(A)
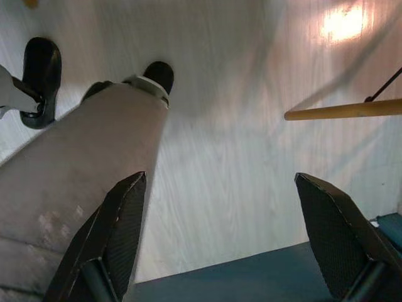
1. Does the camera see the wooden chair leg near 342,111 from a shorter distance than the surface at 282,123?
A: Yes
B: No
A
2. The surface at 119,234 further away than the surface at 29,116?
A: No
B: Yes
A
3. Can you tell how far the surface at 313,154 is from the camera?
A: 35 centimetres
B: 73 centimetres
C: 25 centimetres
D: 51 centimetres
B
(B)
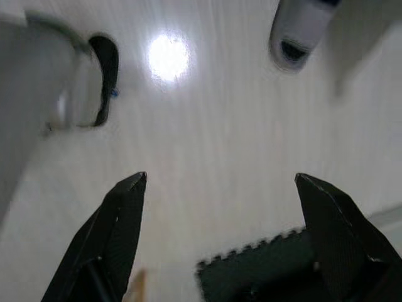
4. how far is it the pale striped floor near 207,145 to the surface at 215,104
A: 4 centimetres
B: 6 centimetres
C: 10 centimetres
C
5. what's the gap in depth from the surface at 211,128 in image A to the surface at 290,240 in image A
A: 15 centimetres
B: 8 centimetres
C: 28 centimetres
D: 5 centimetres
A
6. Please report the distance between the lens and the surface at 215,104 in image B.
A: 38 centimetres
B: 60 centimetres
B
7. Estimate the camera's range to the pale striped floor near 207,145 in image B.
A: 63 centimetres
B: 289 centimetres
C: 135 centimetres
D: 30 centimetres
A
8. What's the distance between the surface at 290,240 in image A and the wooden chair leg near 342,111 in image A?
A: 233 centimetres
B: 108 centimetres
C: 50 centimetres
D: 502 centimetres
C
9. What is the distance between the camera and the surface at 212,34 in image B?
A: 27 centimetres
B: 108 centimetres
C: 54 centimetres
C
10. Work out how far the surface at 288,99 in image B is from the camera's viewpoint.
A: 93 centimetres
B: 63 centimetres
B
